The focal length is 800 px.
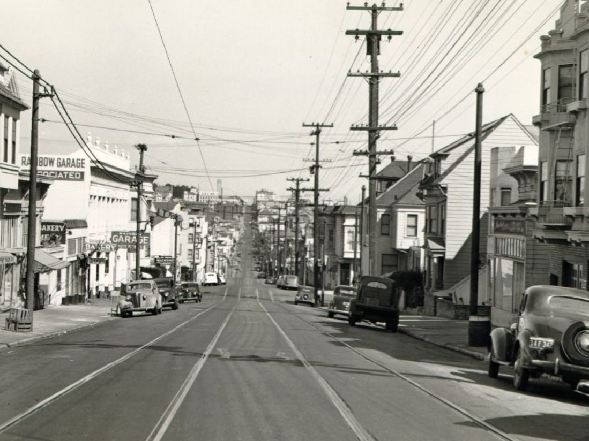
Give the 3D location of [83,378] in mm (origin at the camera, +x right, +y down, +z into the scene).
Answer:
(-3917, 2929, 14601)

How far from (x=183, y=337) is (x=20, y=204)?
1541 cm

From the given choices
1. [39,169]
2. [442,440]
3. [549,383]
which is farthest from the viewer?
[39,169]

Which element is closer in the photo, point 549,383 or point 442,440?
point 442,440

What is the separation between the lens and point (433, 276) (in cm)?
5329

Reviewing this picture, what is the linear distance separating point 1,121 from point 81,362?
17349mm

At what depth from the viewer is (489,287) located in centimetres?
4185

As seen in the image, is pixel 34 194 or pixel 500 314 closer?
pixel 34 194

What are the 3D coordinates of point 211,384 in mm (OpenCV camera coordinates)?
(-1498, 2952, 14290)

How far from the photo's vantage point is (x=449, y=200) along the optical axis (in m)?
52.2

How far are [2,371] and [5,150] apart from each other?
1888cm

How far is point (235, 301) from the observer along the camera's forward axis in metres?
61.2

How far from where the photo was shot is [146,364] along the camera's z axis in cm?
1723

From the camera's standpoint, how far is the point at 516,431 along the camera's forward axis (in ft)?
36.7

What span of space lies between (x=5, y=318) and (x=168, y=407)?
69.6 feet

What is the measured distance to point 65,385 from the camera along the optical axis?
13.6m

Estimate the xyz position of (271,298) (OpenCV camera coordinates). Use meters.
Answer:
(-2.05, 6.96, 70.54)

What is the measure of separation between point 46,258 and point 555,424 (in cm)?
3153

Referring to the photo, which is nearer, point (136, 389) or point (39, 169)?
point (136, 389)

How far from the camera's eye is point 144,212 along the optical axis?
77905 millimetres

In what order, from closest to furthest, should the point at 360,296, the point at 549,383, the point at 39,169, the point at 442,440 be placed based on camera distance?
the point at 442,440 → the point at 549,383 → the point at 360,296 → the point at 39,169

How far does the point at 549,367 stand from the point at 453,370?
4311mm

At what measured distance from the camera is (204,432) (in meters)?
9.99
